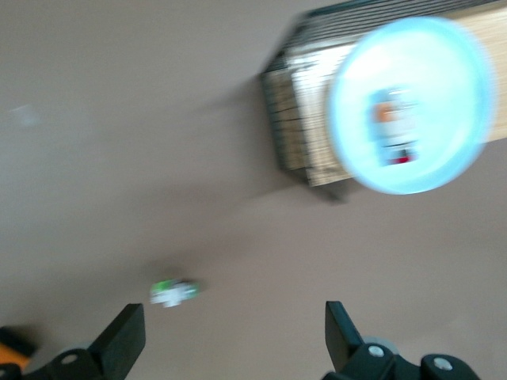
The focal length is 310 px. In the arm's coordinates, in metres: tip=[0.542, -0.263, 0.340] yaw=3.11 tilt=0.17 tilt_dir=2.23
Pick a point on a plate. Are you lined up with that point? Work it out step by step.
Plate: pixel (444, 88)
Going straight down, the gripper lands at: (226, 185)
Error right in the image ≈ 0.247 m
Error up in the image ≈ 0.135 m
Image right, in the arm's axes = (cos(yaw), sin(yaw)) = (cos(3.11), sin(3.11)) = (-1.000, 0.032)
Image up, in the arm's axes = (-sin(yaw), cos(yaw)) = (-0.032, -1.000)
Move = error right * image right + error up * image up = 0.247 * (-1.000, 0.032) + 0.135 * (-0.032, -1.000) = (-0.251, -0.127) m
Goal = tip + move = (0.542, -0.263) + (-0.251, -0.127) = (0.291, -0.390) m
Distance to move = sqrt((-0.251)^2 + (-0.127)^2) = 0.281 m
Lined up (within 0.02 m)? 0.281 >= 0.02, so no
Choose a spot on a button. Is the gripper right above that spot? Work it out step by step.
Button: pixel (392, 131)
Going straight down, the gripper lands at: (226, 185)
Error right in the image ≈ 0.173 m
Error up in the image ≈ 0.089 m
Image right, in the arm's axes = (cos(yaw), sin(yaw)) = (cos(3.11), sin(3.11)) = (-1.000, 0.032)
Image up, in the arm's axes = (-sin(yaw), cos(yaw)) = (-0.032, -1.000)
Move = error right * image right + error up * image up = 0.173 * (-1.000, 0.032) + 0.089 * (-0.032, -1.000) = (-0.176, -0.083) m
Goal = tip + move = (0.542, -0.263) + (-0.176, -0.083) = (0.366, -0.346) m
Distance to move = sqrt((-0.176)^2 + (-0.083)^2) = 0.195 m
Lined up (within 0.02 m)? 0.195 >= 0.02, so no
